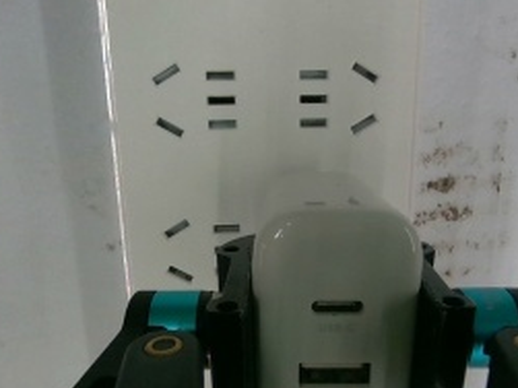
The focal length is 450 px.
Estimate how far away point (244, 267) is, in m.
0.093
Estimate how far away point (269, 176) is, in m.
0.128
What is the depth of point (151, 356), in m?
0.068
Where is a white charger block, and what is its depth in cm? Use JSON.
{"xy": [337, 250], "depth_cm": 8.1}
